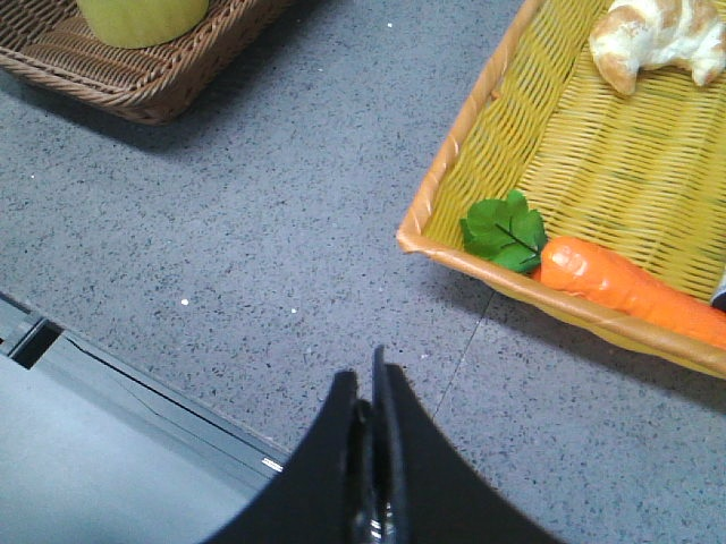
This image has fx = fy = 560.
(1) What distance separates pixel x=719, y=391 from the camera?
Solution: 0.315 metres
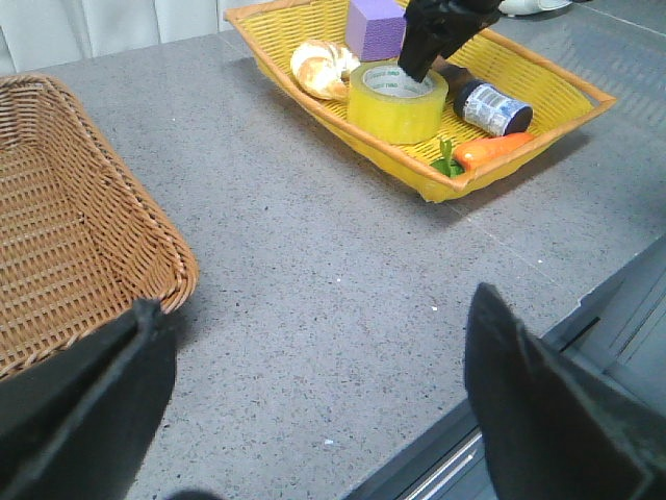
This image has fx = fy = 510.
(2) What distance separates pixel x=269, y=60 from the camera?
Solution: 0.557 metres
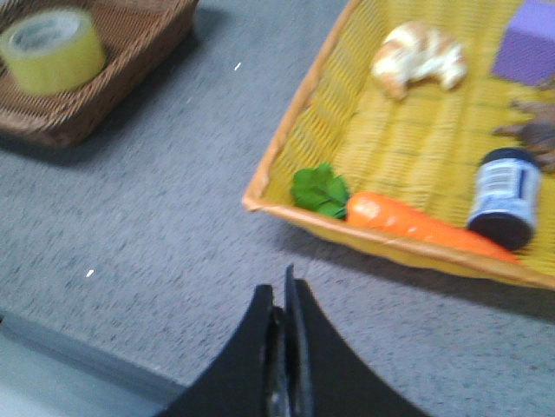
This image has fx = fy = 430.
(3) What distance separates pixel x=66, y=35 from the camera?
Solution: 0.520 metres
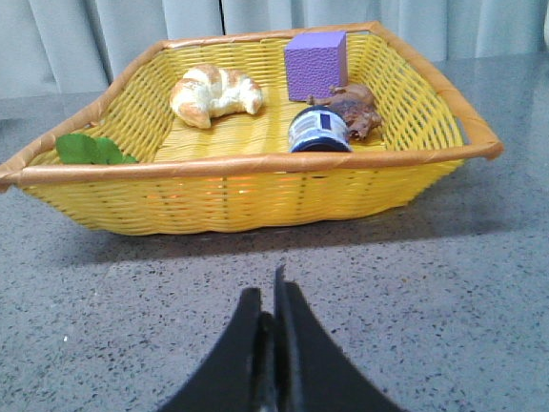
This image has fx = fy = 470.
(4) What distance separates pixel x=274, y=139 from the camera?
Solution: 0.453 metres
